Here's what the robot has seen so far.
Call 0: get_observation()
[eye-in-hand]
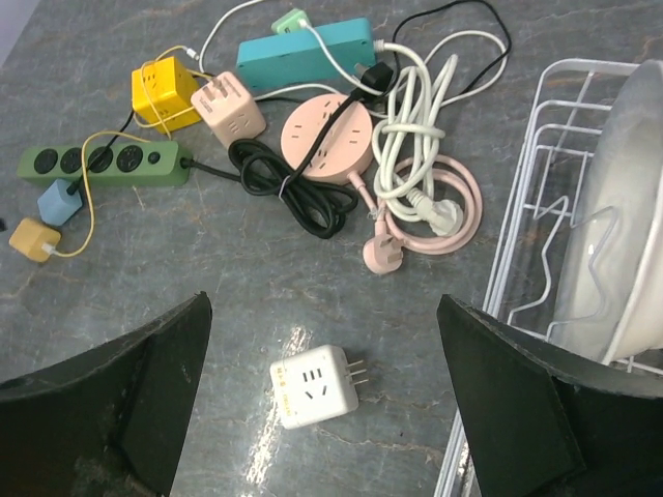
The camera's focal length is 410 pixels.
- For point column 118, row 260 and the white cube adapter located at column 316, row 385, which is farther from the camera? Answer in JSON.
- {"value": "point column 118, row 260"}
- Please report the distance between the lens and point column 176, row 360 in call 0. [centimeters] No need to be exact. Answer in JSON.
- {"value_cm": 12}
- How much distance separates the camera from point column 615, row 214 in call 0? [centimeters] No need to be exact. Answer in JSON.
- {"value_cm": 28}
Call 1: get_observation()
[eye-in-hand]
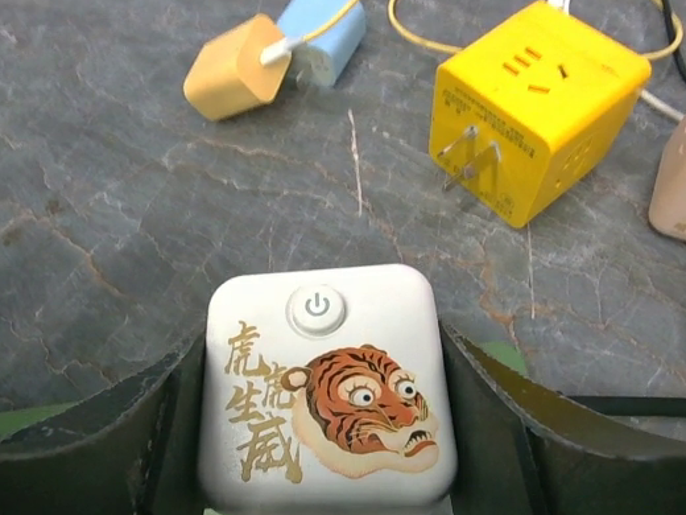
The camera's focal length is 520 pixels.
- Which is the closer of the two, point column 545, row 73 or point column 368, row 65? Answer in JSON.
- {"value": "point column 545, row 73"}
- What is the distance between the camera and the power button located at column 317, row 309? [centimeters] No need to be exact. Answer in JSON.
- {"value_cm": 12}
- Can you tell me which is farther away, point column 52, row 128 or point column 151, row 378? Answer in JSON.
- {"value": "point column 52, row 128"}
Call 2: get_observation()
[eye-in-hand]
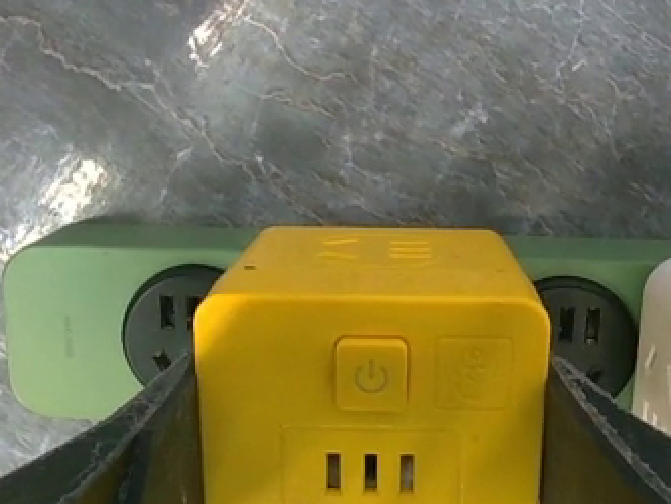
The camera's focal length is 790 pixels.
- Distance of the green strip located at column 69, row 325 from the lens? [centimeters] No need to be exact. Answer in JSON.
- {"value_cm": 20}
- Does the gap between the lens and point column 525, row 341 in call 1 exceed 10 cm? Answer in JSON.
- {"value": true}
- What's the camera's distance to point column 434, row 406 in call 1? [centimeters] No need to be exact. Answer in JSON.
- {"value_cm": 11}
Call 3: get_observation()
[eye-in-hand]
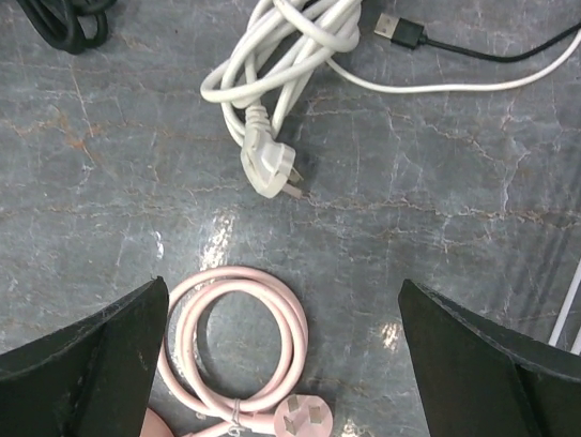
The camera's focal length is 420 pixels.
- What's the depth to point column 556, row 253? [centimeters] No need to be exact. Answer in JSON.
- {"value_cm": 25}
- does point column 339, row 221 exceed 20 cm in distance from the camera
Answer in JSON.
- {"value": true}
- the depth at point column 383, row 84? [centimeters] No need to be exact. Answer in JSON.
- {"value_cm": 28}
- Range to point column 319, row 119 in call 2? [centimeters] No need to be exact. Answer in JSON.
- {"value_cm": 21}
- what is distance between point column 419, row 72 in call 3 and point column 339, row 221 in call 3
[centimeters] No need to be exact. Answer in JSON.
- {"value_cm": 11}
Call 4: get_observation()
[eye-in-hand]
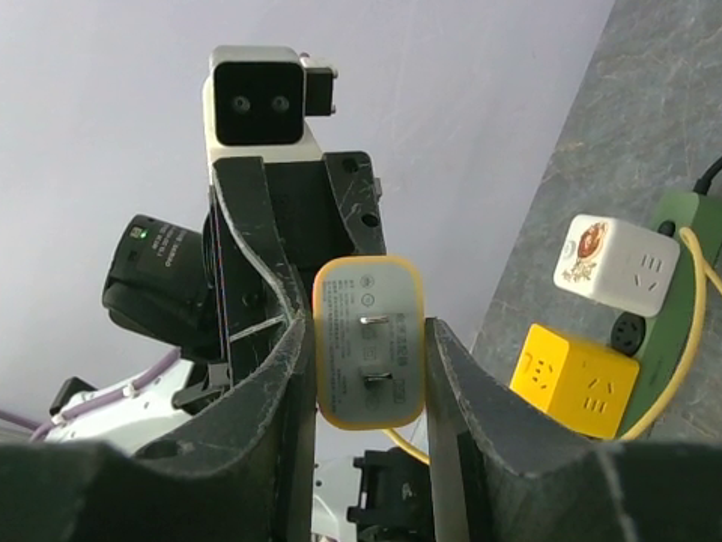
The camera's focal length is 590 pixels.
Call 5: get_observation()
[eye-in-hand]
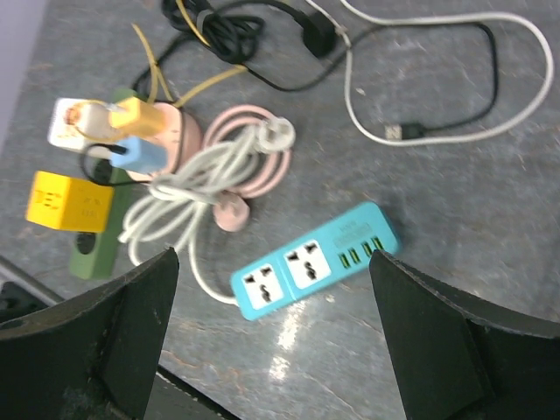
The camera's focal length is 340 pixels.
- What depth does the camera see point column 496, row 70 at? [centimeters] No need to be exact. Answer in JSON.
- {"value_cm": 29}
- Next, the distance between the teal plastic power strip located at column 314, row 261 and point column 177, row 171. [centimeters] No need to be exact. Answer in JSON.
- {"value_cm": 19}
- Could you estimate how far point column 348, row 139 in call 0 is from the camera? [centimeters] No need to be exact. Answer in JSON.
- {"value_cm": 42}
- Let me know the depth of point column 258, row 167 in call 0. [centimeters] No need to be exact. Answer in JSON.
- {"value_cm": 47}
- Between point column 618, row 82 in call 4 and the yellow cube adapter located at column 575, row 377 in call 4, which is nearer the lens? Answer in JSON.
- {"value": "yellow cube adapter located at column 575, row 377 in call 4"}
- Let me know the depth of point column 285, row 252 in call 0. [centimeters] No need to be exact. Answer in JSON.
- {"value_cm": 43}
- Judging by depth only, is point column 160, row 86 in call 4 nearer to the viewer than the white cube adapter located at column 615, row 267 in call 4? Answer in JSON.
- {"value": false}
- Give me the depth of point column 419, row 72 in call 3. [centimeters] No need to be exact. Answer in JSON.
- {"value_cm": 27}
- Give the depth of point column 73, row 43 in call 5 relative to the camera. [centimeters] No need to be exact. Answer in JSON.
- {"value_cm": 55}
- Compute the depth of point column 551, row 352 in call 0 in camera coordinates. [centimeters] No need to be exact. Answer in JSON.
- {"value_cm": 9}
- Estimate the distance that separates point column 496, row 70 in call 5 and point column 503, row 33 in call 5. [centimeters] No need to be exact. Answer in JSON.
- {"value_cm": 3}
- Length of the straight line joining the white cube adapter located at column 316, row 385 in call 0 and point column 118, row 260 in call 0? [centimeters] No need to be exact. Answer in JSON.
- {"value_cm": 31}
